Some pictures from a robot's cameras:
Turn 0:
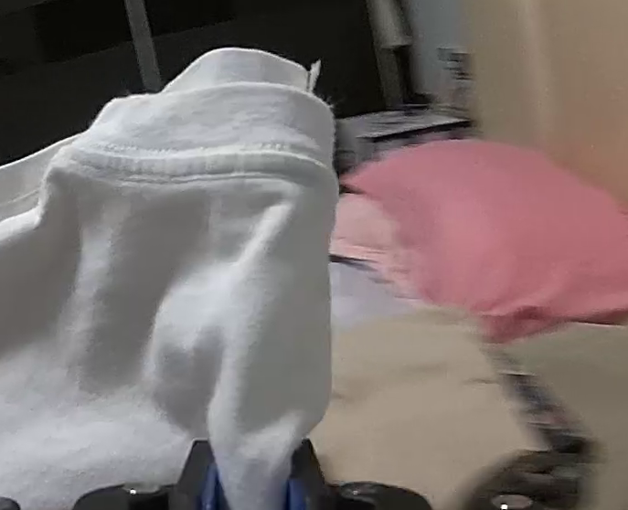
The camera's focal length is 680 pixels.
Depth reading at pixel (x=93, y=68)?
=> 2.30 m.
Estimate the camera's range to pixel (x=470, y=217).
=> 1.01 m.
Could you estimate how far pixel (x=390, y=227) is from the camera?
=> 1.21 m.
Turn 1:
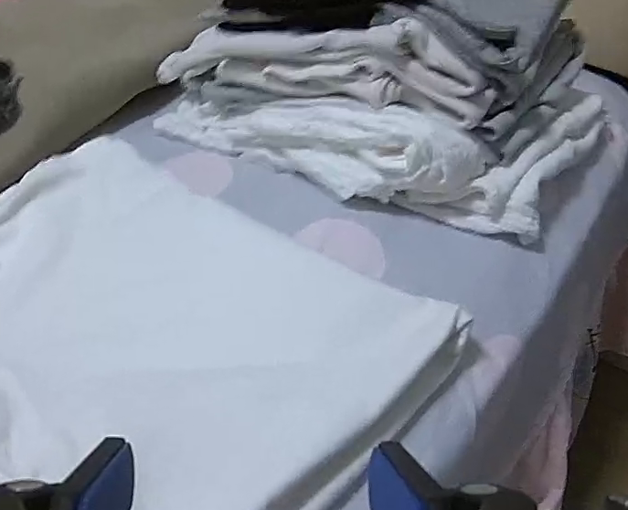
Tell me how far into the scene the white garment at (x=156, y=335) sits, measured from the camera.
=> 0.36 m.
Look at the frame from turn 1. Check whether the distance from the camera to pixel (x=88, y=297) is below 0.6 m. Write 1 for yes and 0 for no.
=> 1
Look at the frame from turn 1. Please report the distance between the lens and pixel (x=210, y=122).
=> 0.55 m.
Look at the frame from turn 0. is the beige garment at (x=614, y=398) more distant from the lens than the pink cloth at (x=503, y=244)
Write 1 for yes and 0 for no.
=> 0
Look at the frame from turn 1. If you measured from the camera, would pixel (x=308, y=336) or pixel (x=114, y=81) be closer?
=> Pixel (x=308, y=336).
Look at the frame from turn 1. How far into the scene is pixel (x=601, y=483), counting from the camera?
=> 0.82 m.
